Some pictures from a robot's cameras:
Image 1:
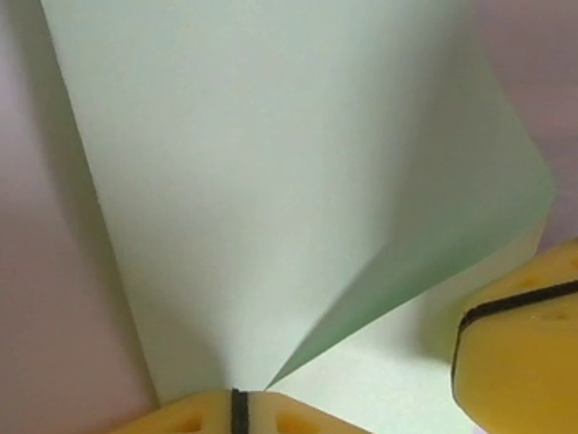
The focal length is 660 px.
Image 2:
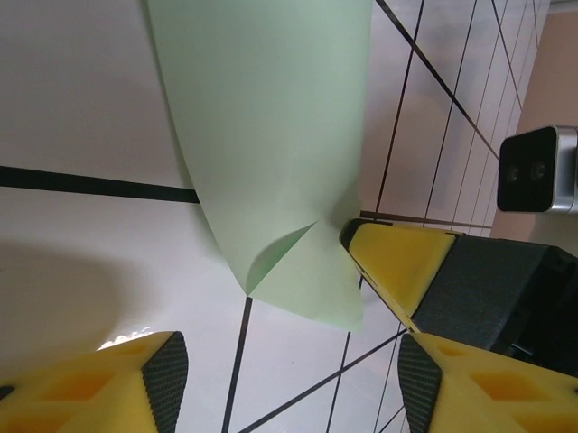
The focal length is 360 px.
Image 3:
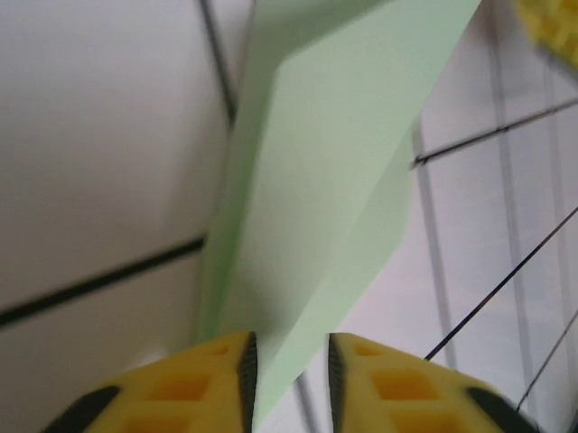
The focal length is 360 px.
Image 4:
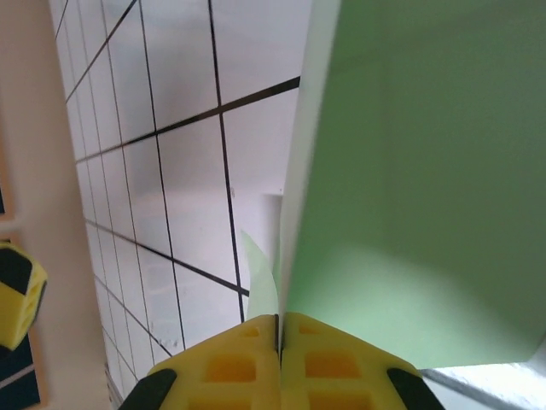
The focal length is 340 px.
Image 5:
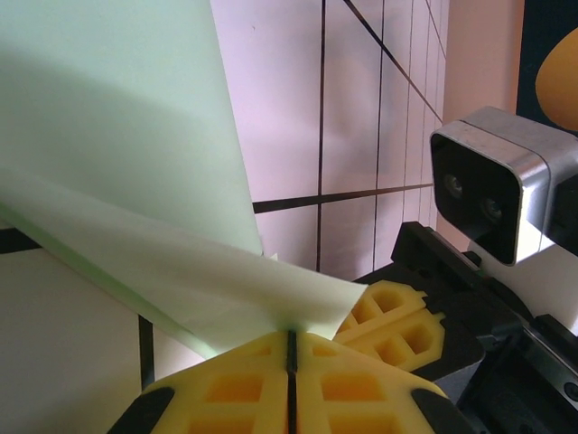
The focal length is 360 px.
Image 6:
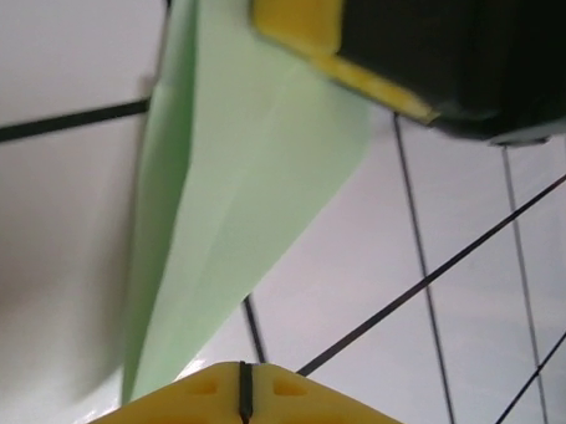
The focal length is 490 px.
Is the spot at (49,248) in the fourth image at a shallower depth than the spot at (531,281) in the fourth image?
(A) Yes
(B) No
(B) No
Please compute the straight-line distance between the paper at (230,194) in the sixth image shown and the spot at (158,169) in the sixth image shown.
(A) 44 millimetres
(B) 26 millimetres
(B) 26 millimetres
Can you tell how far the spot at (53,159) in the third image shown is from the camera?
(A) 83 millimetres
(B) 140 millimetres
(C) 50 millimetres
(A) 83 millimetres
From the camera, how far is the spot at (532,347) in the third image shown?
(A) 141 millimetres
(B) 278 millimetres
(B) 278 millimetres
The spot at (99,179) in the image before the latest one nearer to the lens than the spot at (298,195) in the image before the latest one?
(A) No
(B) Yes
(B) Yes
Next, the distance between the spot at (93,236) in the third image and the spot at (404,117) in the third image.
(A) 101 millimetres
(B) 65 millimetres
(A) 101 millimetres
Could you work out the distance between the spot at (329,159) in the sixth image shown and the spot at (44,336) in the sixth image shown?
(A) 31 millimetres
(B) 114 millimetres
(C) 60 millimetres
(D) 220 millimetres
(B) 114 millimetres
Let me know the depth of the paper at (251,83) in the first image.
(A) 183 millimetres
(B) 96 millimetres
(B) 96 millimetres
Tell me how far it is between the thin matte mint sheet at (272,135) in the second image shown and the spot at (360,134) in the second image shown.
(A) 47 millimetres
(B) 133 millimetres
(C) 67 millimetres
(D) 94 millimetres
(C) 67 millimetres
